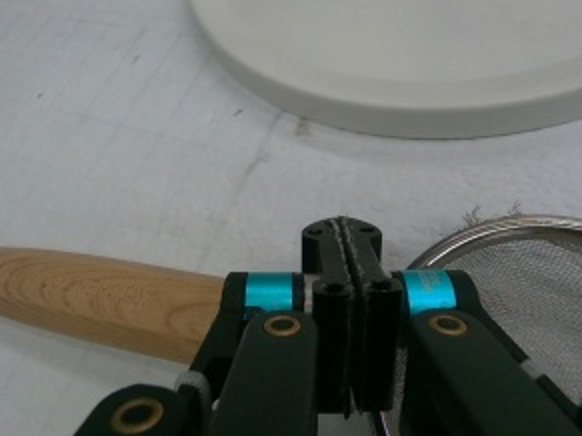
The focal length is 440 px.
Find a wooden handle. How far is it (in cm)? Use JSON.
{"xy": [79, 295], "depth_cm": 11.9}
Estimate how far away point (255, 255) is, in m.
0.127
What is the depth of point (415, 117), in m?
0.123
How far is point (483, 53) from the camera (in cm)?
13.0
